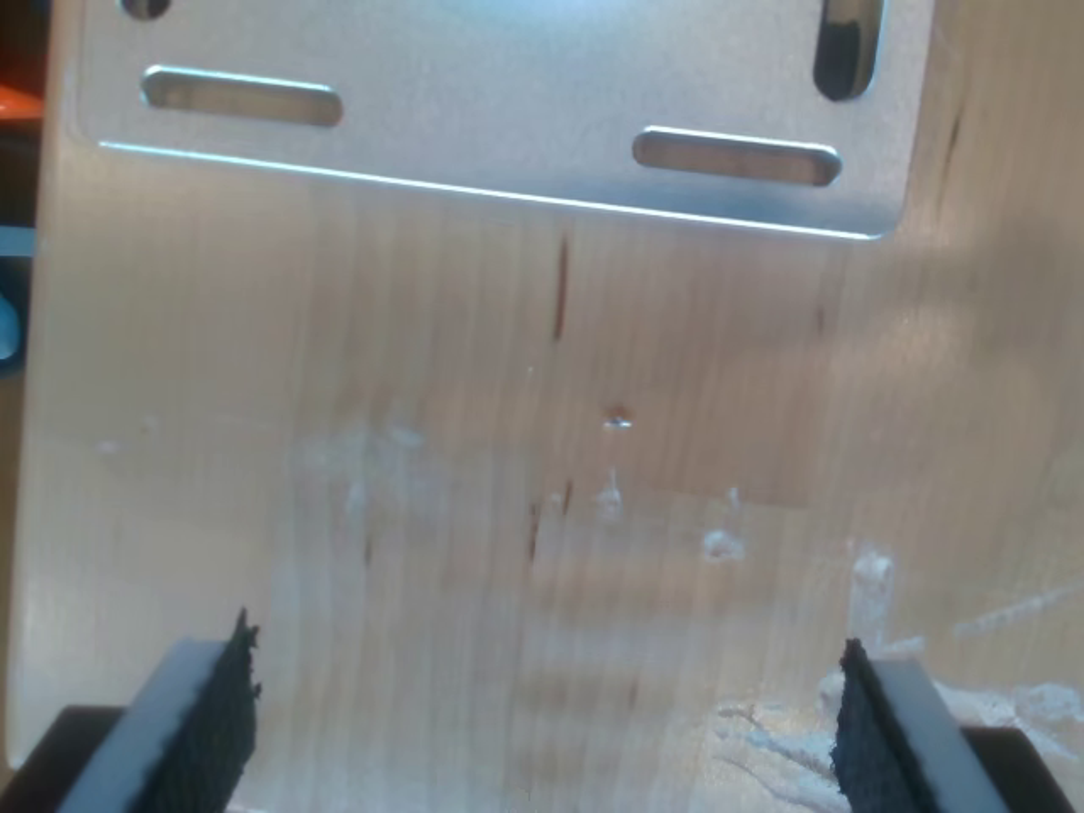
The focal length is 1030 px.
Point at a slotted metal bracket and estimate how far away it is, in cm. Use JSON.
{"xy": [492, 102], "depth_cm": 15.8}
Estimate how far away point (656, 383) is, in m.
0.17
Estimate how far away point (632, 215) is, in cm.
16.4
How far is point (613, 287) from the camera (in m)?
0.17
